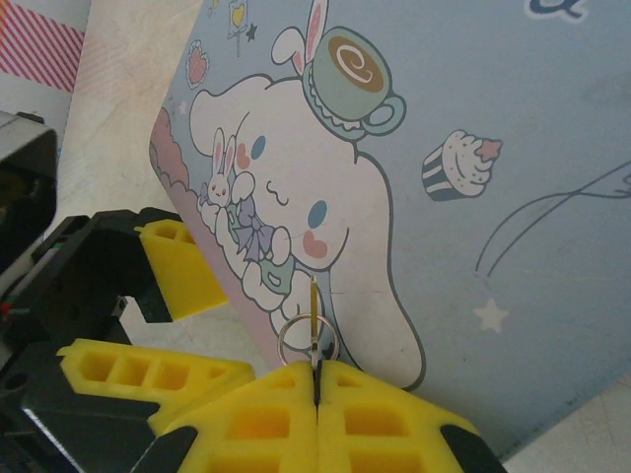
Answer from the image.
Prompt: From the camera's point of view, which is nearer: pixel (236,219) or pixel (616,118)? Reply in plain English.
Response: Looking at pixel (236,219) and pixel (616,118), the camera sits closer to pixel (616,118).

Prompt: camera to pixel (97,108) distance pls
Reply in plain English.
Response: In camera coordinates, pixel (97,108) has a depth of 45.3 centimeters.

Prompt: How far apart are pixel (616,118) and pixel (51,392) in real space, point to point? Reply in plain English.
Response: The straight-line distance between pixel (616,118) and pixel (51,392) is 15.1 centimeters.

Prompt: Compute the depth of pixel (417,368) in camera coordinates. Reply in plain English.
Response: Measured from the camera, pixel (417,368) is 8.1 centimeters away.

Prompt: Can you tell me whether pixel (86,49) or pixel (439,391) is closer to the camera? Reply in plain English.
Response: Between pixel (86,49) and pixel (439,391), the one closer to the camera is pixel (439,391).

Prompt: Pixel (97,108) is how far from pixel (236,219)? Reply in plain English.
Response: The segment joining pixel (236,219) and pixel (97,108) has a length of 42.2 centimeters.

